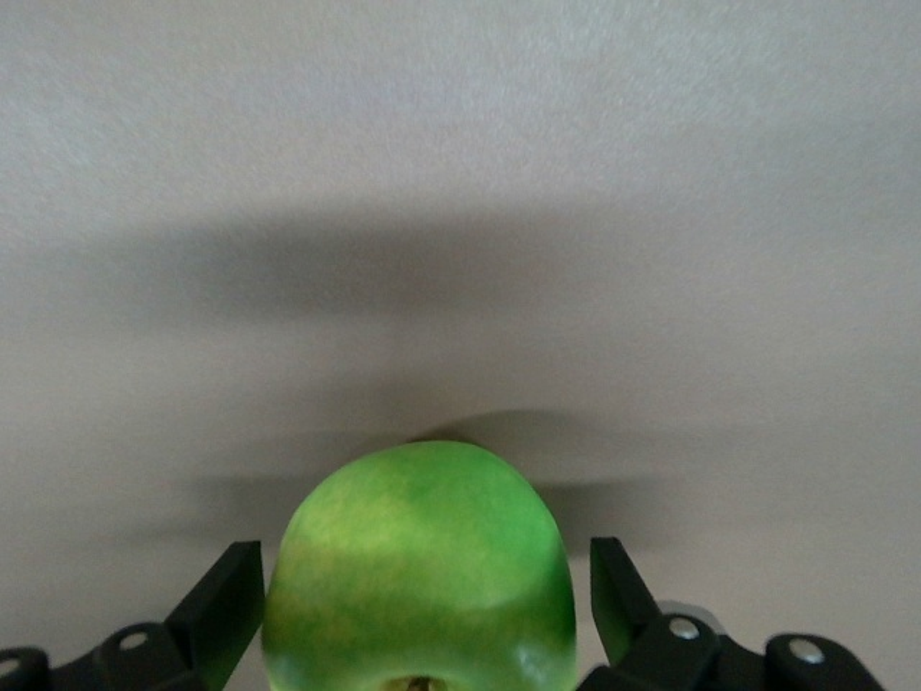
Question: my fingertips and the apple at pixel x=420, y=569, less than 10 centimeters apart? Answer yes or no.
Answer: Yes

